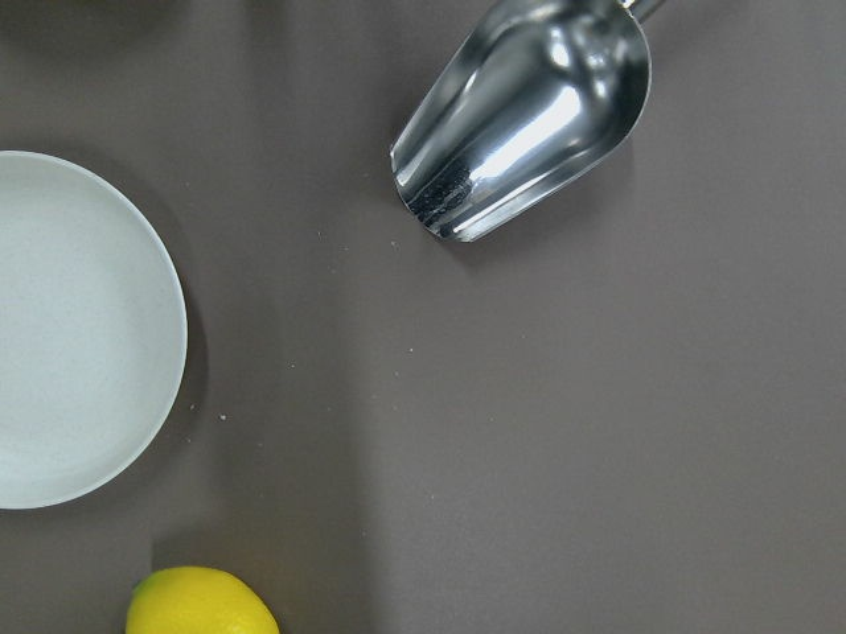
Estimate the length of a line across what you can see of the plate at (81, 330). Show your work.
Real size ~ 18.1 cm
Edge pixels: (93, 175), (93, 490)
Size in the image = 490 - 175 = 315 px
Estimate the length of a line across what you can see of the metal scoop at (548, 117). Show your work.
Real size ~ 9.6 cm
Edge pixels: (457, 50), (603, 158)
Size in the image = sqrt((603 - 457)**2 + (158 - 50)**2) = 182 px
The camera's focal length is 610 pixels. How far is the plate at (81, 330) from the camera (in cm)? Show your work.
Depth = focal length * real size / size in the image = 610 * 18.1 / 315 = 35.1 cm
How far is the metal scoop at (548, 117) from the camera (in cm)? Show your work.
Depth = focal length * real size / size in the image = 610 * 9.6 / 182 = 32.2 cm
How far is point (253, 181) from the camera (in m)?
0.360
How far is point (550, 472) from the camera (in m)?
0.357
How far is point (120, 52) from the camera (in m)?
0.361
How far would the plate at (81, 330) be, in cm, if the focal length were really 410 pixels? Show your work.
Depth = focal length * real size / size in the image = 410 * 18.1 / 315 = 23.6 cm
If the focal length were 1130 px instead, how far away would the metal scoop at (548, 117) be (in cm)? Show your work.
Depth = focal length * real size / size in the image = 1130 * 9.6 / 182 = 59.6 cm
